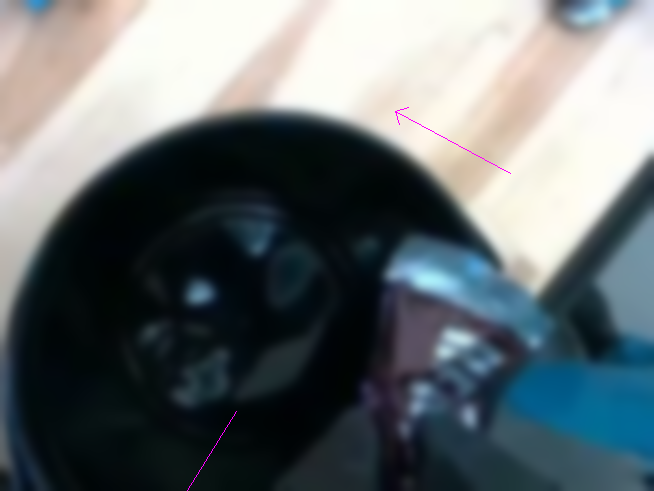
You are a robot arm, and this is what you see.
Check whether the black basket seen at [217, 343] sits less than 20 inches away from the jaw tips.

yes

